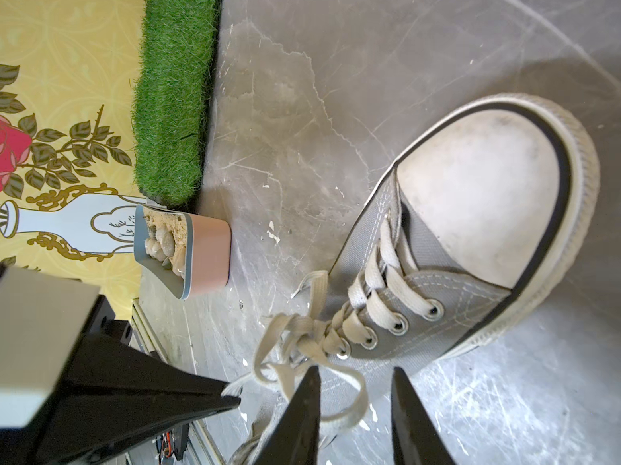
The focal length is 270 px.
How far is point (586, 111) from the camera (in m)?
0.113
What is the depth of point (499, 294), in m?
0.100
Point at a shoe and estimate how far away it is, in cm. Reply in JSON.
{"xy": [462, 245], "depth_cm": 10.3}
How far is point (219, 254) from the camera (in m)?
0.310
